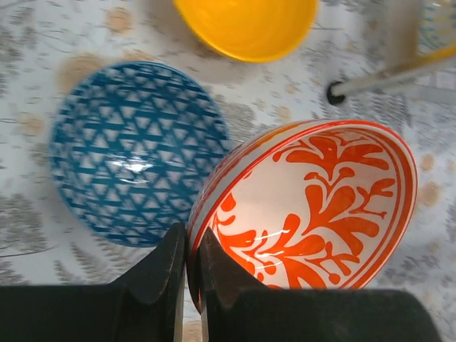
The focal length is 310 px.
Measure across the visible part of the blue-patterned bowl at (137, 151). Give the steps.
Real size ≈ 11.2 cm
Edges: (86, 225), (179, 72)
Size in pixels = √((179 - 86)² + (225 - 72)²) = 179 px
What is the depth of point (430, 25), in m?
0.293
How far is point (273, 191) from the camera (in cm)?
17.6
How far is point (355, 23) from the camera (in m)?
0.321
